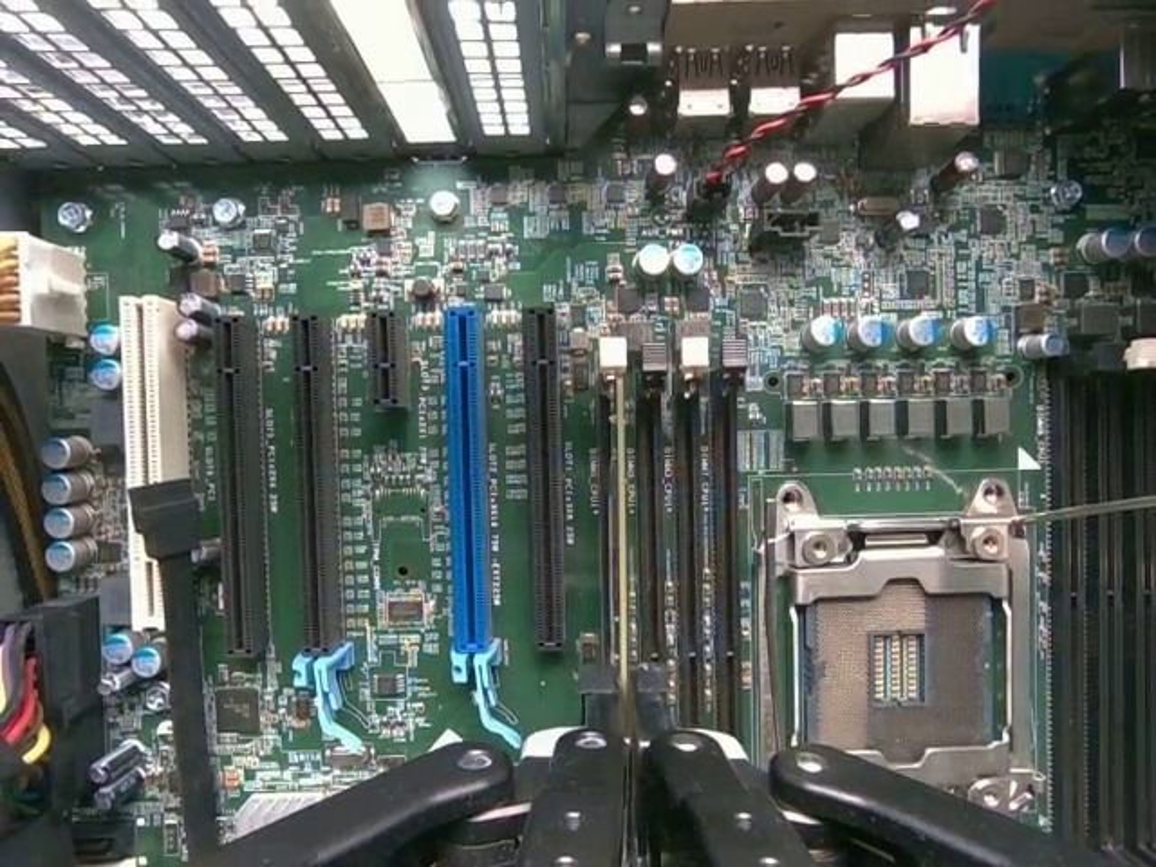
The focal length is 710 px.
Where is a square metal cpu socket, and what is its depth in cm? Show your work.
Position in the image: (898, 660)
Opposite edges: (792, 635), (1031, 633)
Span in pixels = √((1031 - 792)² + (635 - 633)²) = 239 px
Real span ≈ 6.6 cm
Distance = focal length · real span / span in pixels = 710 · 6.6 / 239 = 19.6 cm
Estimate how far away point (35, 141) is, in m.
0.174
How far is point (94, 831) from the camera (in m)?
0.191
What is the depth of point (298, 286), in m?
0.192
